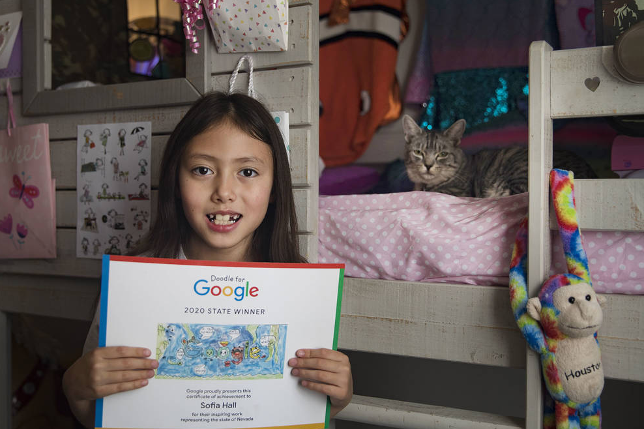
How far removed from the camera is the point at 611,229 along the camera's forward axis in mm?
1065

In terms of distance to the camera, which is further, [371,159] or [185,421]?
[371,159]

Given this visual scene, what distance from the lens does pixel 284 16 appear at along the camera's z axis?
47.8 inches

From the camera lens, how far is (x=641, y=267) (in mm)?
1084

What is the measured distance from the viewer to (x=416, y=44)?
7.27 ft

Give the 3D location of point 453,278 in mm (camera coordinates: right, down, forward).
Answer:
(269, 131, 1225)

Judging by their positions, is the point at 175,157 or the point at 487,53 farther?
the point at 487,53

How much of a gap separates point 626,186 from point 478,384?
1.15 m

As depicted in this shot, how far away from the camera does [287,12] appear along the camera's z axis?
122 cm

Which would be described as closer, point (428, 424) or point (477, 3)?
point (428, 424)

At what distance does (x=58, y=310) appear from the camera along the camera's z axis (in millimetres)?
1616

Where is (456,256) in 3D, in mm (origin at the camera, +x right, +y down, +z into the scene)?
(274, 86, 1219)

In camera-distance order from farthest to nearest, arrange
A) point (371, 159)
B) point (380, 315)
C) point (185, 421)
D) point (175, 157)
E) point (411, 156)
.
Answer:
point (371, 159) → point (411, 156) → point (380, 315) → point (175, 157) → point (185, 421)

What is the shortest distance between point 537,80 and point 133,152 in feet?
2.97

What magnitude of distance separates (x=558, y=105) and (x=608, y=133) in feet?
2.49

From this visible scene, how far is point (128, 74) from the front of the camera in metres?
2.44

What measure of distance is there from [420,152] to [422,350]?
2.61ft

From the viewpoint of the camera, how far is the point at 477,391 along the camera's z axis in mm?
2026

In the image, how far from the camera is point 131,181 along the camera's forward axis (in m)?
1.42

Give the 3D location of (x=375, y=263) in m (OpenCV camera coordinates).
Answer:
(0.12, 0.11, 1.31)

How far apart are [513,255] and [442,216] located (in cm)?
18

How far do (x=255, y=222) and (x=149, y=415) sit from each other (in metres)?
0.34

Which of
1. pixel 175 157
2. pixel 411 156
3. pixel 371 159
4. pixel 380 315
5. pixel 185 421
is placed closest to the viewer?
pixel 185 421
